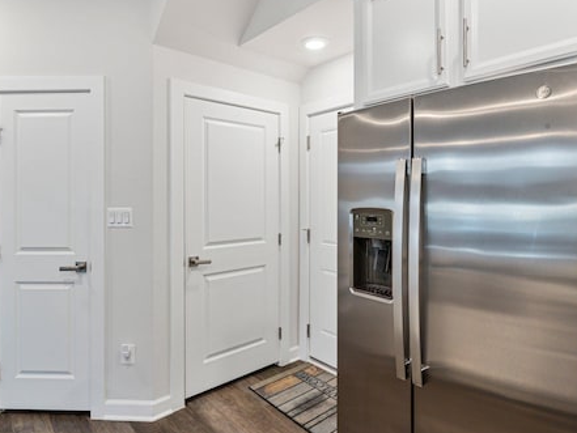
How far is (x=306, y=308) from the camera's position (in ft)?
10.5

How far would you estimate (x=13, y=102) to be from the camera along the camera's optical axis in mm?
2397

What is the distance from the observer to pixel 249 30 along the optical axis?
8.13 feet

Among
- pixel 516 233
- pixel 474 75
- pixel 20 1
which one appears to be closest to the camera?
pixel 516 233

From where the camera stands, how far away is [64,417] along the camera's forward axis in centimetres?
247

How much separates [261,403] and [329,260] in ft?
3.48

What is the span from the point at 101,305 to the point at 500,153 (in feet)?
7.50

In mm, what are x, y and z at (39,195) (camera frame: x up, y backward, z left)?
(131, -2432, 1504)

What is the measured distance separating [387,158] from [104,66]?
1881 mm

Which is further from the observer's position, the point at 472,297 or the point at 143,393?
the point at 143,393

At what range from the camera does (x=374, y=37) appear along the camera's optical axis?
1.70m

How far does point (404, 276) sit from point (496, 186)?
1.40 ft

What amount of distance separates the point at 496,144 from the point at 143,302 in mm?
2105

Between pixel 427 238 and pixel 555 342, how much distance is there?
0.45m

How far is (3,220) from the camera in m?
2.43

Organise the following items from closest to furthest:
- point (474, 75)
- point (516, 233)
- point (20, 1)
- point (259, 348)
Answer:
point (516, 233), point (474, 75), point (20, 1), point (259, 348)

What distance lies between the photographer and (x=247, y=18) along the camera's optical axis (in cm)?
245

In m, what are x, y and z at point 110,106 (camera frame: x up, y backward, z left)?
(0.67, -2.39, 1.07)

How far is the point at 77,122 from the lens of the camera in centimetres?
239

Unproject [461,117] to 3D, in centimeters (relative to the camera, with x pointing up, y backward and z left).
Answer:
(32, -125, -55)

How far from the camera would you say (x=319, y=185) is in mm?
3011

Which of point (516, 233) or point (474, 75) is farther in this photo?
point (474, 75)

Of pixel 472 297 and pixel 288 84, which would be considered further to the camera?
pixel 288 84
